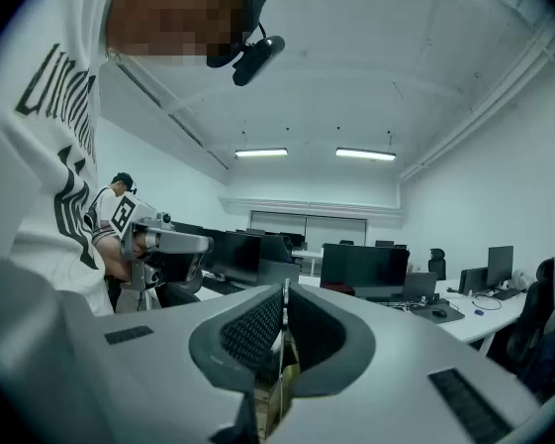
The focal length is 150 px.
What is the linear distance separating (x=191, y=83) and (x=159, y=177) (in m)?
1.914

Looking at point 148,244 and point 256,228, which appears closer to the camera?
point 148,244

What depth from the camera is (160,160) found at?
2.519 meters

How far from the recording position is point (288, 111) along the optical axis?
2.440 metres

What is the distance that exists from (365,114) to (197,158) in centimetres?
404.9

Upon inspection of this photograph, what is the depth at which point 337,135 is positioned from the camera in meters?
2.870

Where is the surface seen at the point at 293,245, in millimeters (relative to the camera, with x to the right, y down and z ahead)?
(420, 626, 3966)

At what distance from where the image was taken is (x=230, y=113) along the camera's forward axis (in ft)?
8.603

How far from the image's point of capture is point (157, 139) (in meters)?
2.357

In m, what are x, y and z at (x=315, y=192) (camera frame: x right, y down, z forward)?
(1.088, -0.840, 4.172)

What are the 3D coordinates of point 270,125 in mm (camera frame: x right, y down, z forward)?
(-172, -2121, 2910)

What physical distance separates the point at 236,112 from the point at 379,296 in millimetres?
3636

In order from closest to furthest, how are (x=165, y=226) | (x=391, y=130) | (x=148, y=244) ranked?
1. (x=148, y=244)
2. (x=165, y=226)
3. (x=391, y=130)

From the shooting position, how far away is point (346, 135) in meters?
2.797

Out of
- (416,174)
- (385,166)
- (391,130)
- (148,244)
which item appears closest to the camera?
(148,244)

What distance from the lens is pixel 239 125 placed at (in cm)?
299.7

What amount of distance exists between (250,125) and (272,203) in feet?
6.832

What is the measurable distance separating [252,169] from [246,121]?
1898 mm

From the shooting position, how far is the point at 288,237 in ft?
11.642

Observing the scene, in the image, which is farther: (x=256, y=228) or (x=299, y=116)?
(x=256, y=228)

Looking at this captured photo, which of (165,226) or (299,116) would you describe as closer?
(165,226)

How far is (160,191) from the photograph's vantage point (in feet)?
8.590

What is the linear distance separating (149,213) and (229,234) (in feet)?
3.234
